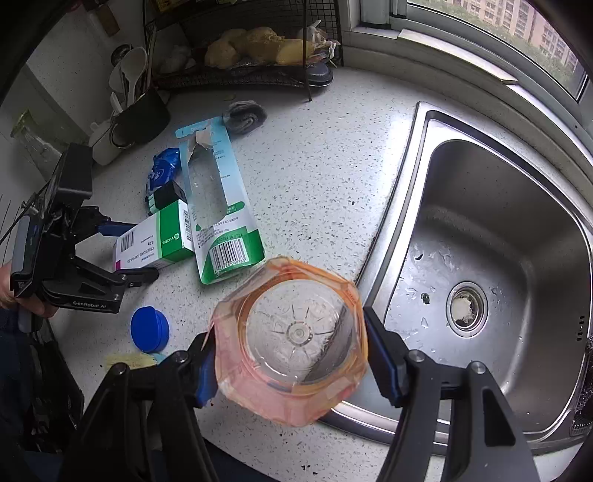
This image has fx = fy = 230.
- Range to the yellow paper scrap at 126,360, in cm? Roughly is fine. Leave out the unit.
= 16
- Is the steel sink at 482,260 less than 80 centimeters away from where the picture was taken? Write 1 for yes and 0 for no.
= 1
- How far back from the lens is the black utensil cup at 141,119, in cm? Roughly is fine. Leave out the unit.
= 26
